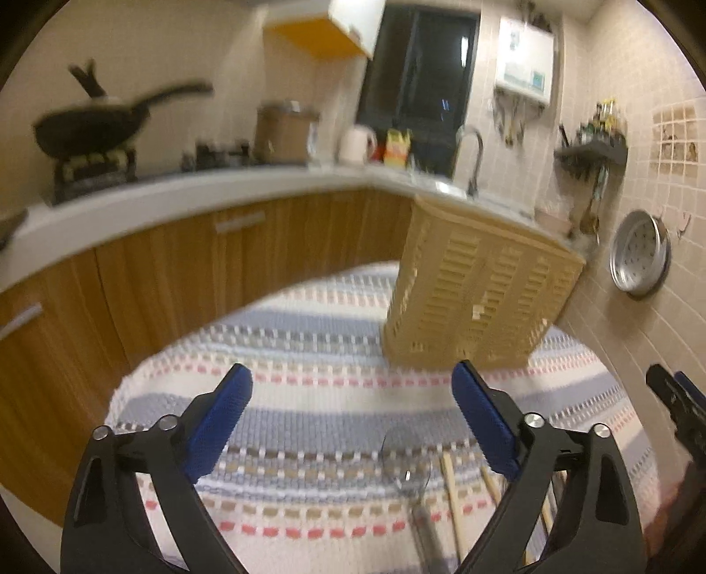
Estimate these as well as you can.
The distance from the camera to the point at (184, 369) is 0.200 metres.
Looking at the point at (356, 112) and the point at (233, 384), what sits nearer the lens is the point at (233, 384).
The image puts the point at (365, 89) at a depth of 1.478 metres.
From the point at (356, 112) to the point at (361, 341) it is 1.768 metres.
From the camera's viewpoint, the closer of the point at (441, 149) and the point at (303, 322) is the point at (303, 322).
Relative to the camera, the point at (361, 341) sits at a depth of 0.275 metres.
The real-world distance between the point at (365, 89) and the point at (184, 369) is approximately 1.959 metres.
